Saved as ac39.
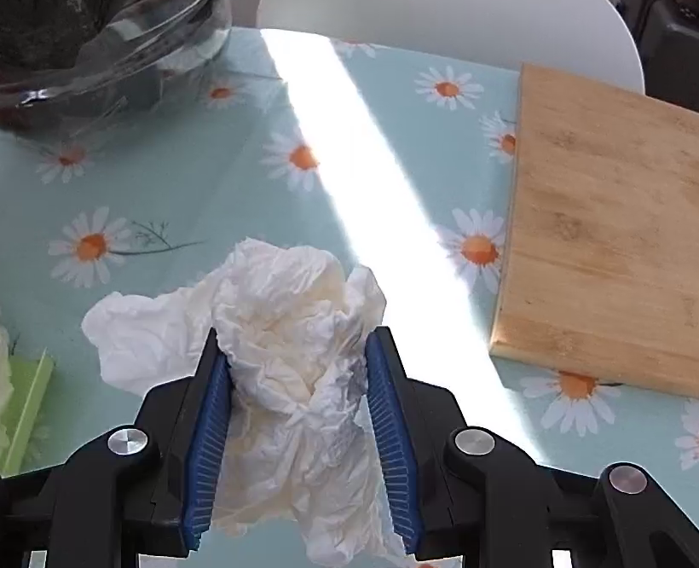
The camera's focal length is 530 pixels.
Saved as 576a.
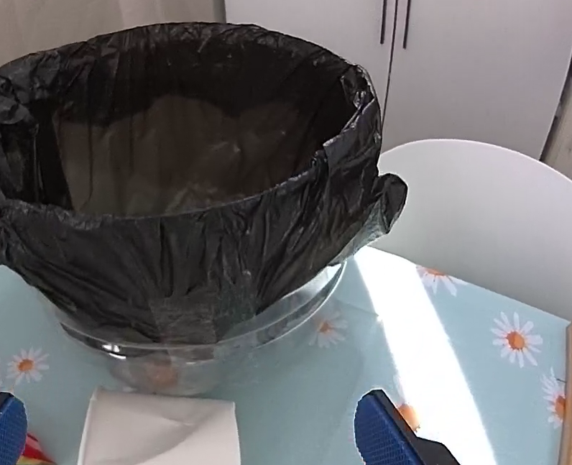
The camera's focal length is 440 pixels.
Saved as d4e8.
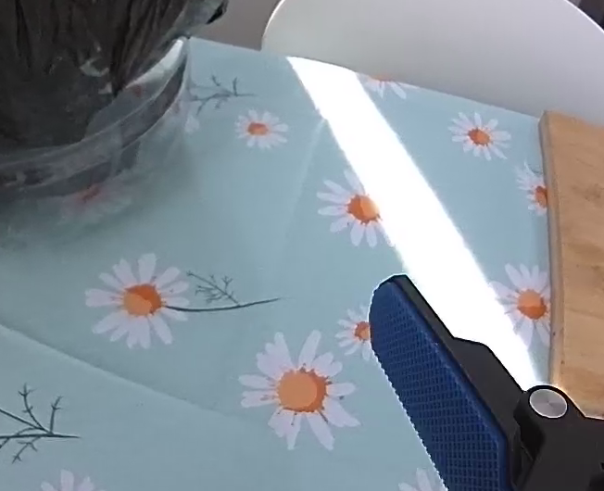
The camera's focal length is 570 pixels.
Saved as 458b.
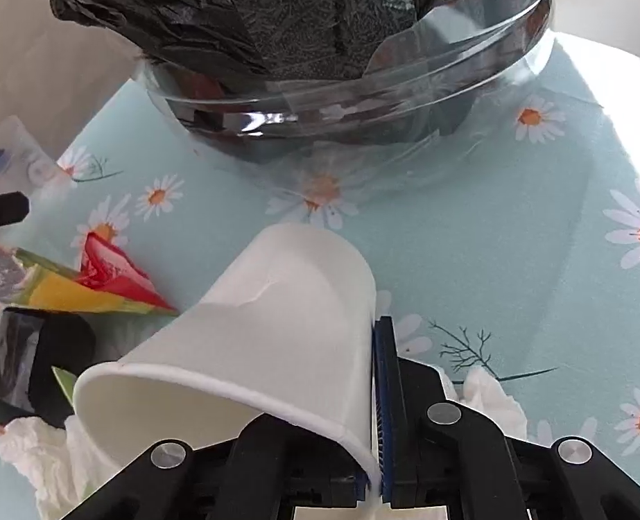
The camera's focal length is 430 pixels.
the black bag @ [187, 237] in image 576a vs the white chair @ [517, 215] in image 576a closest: The black bag
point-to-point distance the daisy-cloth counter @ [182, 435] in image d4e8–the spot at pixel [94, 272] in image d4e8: 12 cm
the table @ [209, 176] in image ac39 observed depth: 34 cm
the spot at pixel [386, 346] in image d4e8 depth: 11 cm
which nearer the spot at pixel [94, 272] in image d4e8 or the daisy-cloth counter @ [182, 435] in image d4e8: The daisy-cloth counter @ [182, 435] in image d4e8
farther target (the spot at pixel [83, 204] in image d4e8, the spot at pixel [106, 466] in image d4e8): The spot at pixel [83, 204] in image d4e8
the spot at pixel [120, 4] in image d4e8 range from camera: 23 cm
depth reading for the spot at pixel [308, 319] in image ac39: 12 cm
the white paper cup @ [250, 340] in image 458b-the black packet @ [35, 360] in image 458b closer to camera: The white paper cup
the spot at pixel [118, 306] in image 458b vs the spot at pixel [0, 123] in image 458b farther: The spot at pixel [0, 123] in image 458b
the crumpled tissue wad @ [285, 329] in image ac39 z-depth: 12 cm
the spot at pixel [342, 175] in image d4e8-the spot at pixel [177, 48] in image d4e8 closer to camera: The spot at pixel [177, 48] in image d4e8
